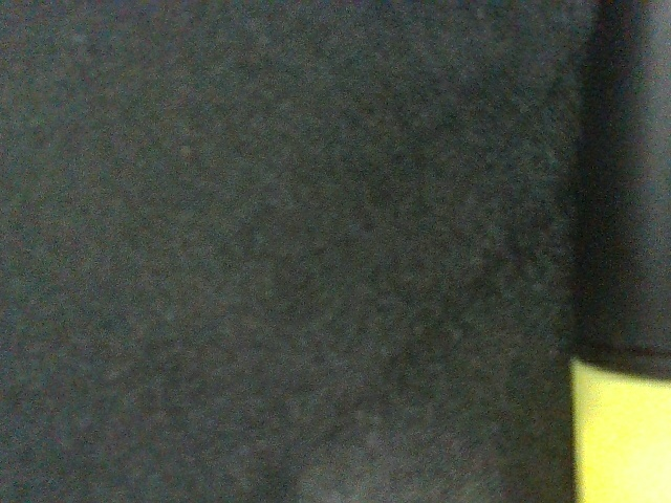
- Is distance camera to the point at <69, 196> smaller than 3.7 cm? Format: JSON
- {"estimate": false}
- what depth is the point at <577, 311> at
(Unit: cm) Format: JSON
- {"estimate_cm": 4.9}
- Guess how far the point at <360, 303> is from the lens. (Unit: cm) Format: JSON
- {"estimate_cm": 5.7}
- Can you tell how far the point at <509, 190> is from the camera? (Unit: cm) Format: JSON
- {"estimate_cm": 5.6}
